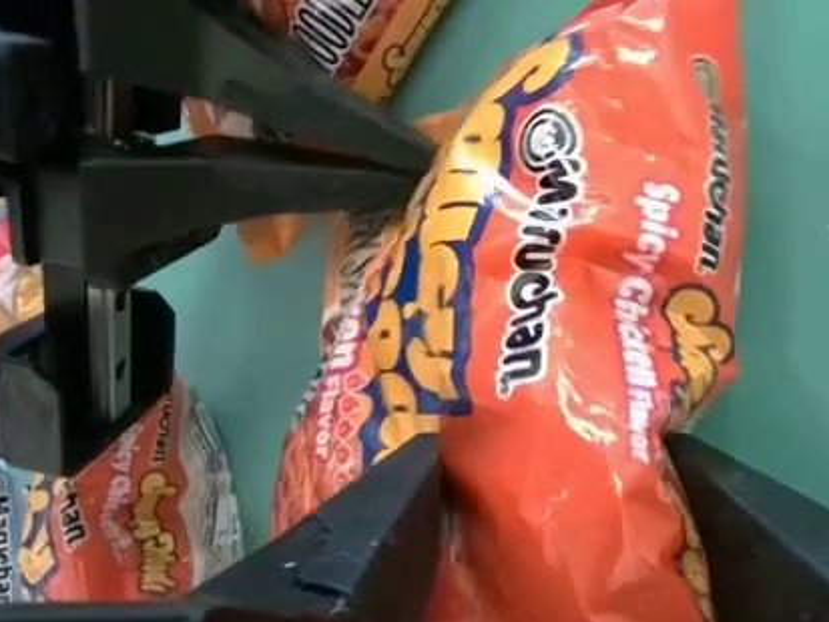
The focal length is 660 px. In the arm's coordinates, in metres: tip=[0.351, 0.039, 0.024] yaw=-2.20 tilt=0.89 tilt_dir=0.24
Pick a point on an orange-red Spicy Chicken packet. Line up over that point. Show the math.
Orange-red Spicy Chicken packet: pixel (538, 297)
Going straight down, the gripper lands at: (571, 473)
Error right in the picture ≈ 0.011 m (measured in the arm's xy plane; from this camera angle, the point appears left of the landing spot)
Error up in the picture ≈ 0.024 m
Picture right, in the arm's axes = (cos(yaw), sin(yaw)) = (cos(-2.20), sin(-2.20)) = (-0.589, -0.808)
Picture up, in the arm's axes = (-sin(yaw), cos(yaw)) = (0.808, -0.589)
Move = error right × picture right + error up × picture up = 0.011 × (-0.589, -0.808) + 0.024 × (0.808, -0.589) = (0.013, -0.023) m
Target = tip + move = (0.351, 0.039) + (0.013, -0.023) = (0.364, 0.016) m
Distance to move = √(0.013² + (-0.023)²) = 0.026 m
Already lined up (within 0.02 m)? 0.026 ≥ 0.02, so no
